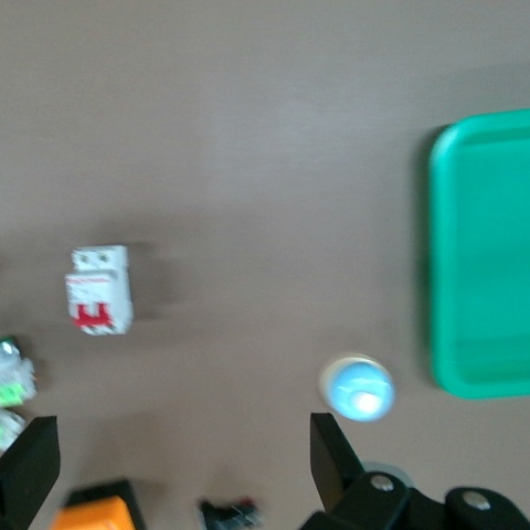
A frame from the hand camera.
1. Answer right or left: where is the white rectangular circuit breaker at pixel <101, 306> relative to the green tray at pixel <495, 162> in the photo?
left
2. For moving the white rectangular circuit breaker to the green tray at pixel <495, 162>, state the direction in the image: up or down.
up
